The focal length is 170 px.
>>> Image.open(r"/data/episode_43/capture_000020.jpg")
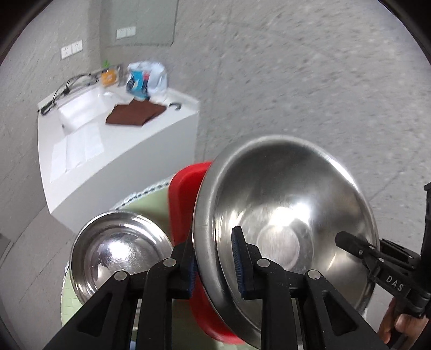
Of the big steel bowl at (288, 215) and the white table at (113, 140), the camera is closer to the big steel bowl.
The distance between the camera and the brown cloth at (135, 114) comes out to 54 cm.
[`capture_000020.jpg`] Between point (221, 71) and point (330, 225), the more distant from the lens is point (221, 71).
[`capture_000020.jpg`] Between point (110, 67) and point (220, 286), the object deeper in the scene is point (110, 67).
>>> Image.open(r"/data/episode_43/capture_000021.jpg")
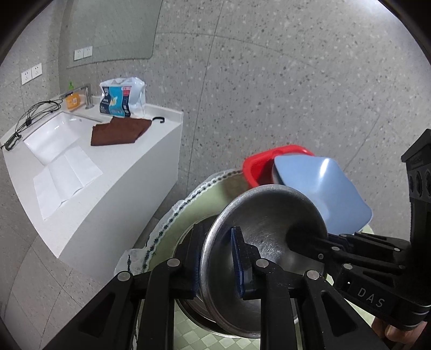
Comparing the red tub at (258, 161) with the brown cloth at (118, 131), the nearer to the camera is the red tub.
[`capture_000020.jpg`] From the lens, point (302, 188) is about 19 cm away.
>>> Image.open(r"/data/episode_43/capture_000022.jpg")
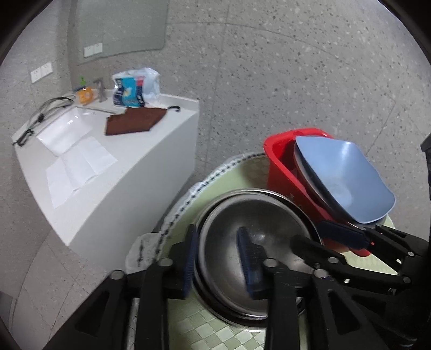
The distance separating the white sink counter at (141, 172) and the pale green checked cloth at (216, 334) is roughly 43 cm.
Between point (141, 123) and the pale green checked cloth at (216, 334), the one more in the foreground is the pale green checked cloth at (216, 334).
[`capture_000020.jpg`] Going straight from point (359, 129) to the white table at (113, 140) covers 73 cm.
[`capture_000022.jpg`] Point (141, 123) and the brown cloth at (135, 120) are 4 cm apart.
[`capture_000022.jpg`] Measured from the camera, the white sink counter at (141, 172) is 46 cm away.
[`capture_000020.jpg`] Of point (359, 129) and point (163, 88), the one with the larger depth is point (163, 88).
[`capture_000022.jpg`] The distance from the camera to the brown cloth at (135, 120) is 51 cm.
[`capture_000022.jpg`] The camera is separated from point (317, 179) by 19 cm.
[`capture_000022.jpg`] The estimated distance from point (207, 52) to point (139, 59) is 32 cm.
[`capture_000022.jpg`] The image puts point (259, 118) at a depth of 55 cm.
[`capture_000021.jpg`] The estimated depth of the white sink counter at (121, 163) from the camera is 45 cm.
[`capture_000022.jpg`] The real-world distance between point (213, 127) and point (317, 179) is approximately 54 cm.
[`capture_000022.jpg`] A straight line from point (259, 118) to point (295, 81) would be 18 cm long.
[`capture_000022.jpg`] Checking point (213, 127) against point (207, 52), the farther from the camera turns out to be point (213, 127).
